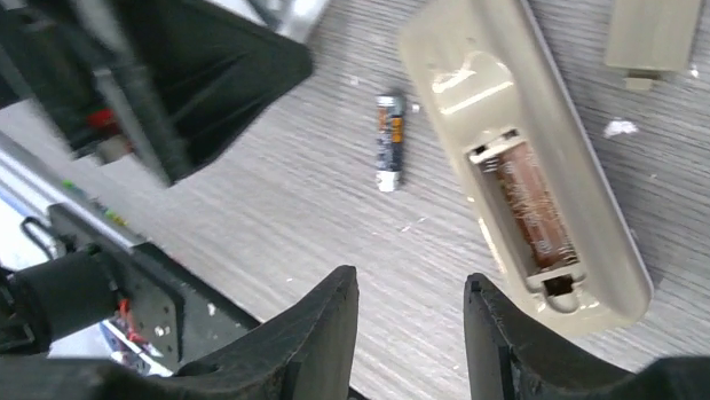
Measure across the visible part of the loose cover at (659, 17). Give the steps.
Physical size ≈ 2.4 cm
Edges: (613, 9), (697, 25)
Size in the image = √((697 - 613)² + (25 - 9)²) = 86 px
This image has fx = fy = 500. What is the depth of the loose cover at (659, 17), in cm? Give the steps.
Distance = focal length · physical size / size in the image = 500 · 2.4 / 86 = 14.0 cm
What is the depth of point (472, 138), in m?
0.178
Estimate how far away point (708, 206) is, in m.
0.160
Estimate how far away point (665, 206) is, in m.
0.167
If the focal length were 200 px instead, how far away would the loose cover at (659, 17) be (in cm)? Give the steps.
Distance = focal length · physical size / size in the image = 200 · 2.4 / 86 = 5.6 cm
